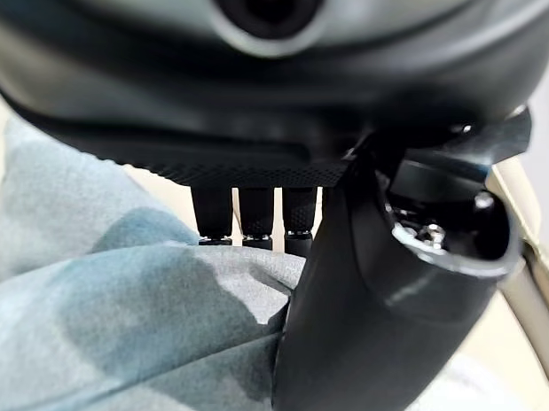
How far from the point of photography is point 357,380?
6.9 centimetres

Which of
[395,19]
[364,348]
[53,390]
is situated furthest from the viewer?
[53,390]

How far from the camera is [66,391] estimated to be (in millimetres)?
98

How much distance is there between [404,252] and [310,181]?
0.140ft

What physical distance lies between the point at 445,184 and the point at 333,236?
0.093 feet

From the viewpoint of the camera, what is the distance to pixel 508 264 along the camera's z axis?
5.0 centimetres

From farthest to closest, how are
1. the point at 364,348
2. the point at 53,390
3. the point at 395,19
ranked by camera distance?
the point at 53,390 > the point at 364,348 > the point at 395,19

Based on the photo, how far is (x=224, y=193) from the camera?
0.365ft

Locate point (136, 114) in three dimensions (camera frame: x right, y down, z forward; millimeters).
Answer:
(-27, -18, 56)

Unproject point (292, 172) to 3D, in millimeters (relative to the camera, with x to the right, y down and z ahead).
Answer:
(5, -10, 80)

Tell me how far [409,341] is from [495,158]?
45mm

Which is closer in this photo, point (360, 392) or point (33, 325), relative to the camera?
point (360, 392)

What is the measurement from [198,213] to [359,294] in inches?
3.11

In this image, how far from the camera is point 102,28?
4.3 cm

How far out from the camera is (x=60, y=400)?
9.7 centimetres

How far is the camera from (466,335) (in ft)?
0.196

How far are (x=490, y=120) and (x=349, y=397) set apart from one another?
7.9 cm

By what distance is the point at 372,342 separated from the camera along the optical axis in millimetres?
62

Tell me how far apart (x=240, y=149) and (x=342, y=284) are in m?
0.041

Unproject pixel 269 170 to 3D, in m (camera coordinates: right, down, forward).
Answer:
(-0.001, -0.010, 0.079)

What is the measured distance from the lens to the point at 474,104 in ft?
0.170

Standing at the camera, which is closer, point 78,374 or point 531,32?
point 531,32

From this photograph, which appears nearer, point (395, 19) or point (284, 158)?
point (395, 19)
